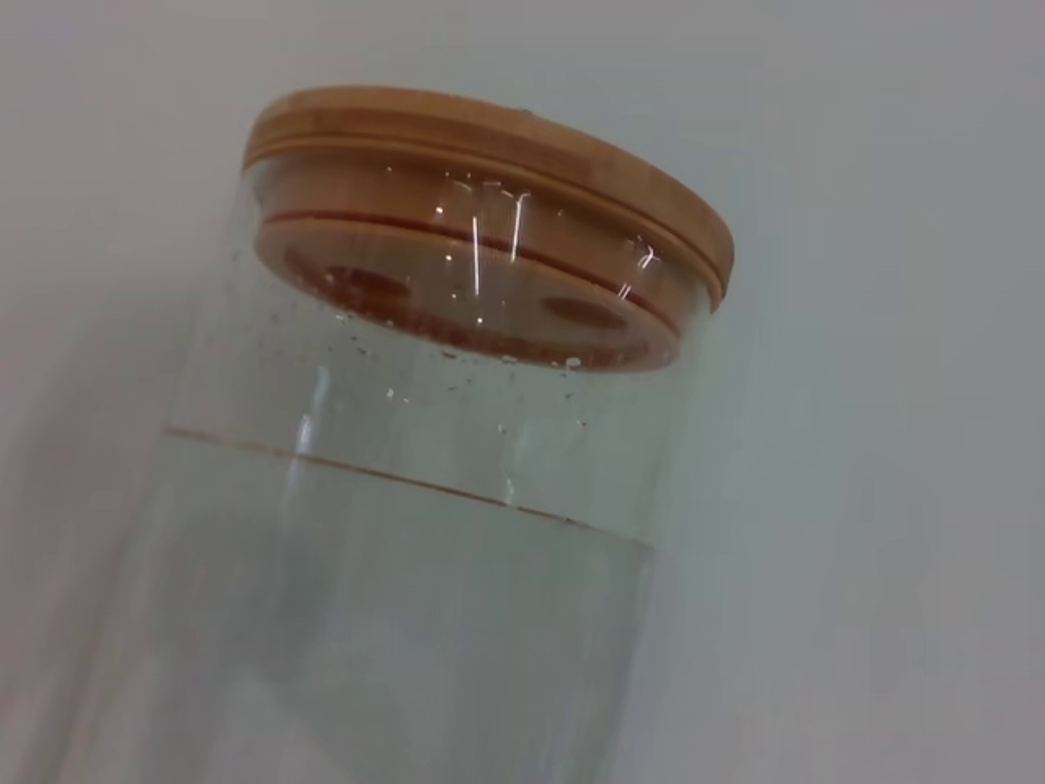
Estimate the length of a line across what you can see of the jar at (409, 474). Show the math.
Real size ≈ 18.6 cm
Opposite edges: (171, 416), (649, 534)
Size in pixels = √((649 - 171)² + (534 - 416)²) = 492 px
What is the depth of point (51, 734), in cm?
35.2
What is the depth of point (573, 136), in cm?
23.7
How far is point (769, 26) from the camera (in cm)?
41.9
